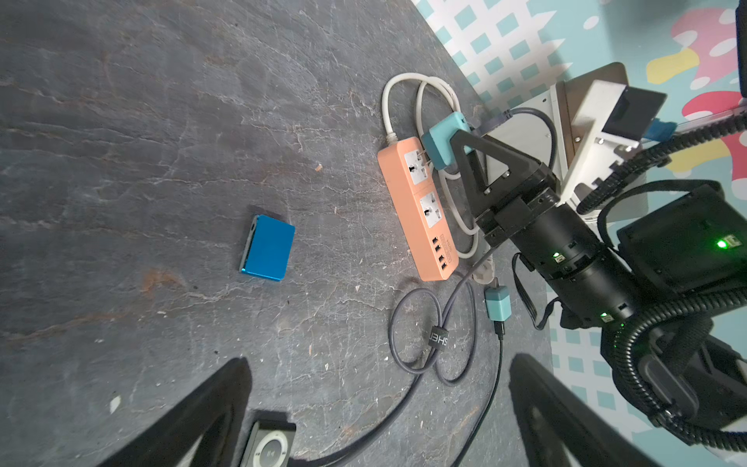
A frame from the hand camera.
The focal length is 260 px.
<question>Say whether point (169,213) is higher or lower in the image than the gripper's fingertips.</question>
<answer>In the image, point (169,213) appears higher than the gripper's fingertips.</answer>
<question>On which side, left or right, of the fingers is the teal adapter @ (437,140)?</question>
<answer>I'd say right.</answer>
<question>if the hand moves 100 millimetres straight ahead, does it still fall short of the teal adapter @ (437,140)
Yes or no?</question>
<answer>yes</answer>
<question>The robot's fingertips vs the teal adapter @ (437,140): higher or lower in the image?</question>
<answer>The robot's fingertips are lower in the image.</answer>
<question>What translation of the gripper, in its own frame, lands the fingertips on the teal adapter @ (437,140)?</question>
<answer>Go 63 millimetres right, 41 millimetres up and 216 millimetres forward.</answer>
